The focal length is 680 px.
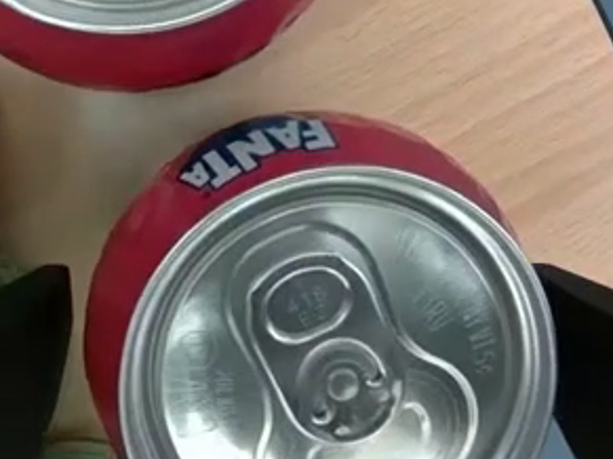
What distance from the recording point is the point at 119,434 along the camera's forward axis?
0.081 meters

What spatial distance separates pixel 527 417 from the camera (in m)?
0.088

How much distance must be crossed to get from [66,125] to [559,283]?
134 mm

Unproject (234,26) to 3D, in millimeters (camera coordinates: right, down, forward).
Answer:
(-9, -24, 80)

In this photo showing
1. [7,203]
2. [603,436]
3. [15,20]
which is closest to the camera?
[15,20]

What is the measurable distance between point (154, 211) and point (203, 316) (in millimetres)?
17

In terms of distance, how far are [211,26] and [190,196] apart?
0.069 feet

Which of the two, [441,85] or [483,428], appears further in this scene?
[441,85]

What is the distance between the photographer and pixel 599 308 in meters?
0.092

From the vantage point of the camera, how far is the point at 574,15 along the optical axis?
21.0 cm

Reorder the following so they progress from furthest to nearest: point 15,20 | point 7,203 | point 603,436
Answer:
point 7,203 → point 603,436 → point 15,20

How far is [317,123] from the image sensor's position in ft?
0.300

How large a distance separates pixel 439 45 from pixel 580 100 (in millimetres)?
48

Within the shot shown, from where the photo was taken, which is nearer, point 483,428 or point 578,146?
point 483,428

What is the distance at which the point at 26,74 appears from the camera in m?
0.177

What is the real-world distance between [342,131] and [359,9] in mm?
118

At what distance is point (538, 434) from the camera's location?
0.089 metres

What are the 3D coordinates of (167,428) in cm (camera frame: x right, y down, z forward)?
(-1.6, 2.3, 8.1)

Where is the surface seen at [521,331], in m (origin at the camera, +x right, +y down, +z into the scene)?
(0.026, 0.012, 0.087)

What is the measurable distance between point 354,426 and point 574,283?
0.040 meters

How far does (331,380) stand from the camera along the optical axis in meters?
0.085

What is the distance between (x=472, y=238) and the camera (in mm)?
84

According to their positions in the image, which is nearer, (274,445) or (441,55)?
(274,445)
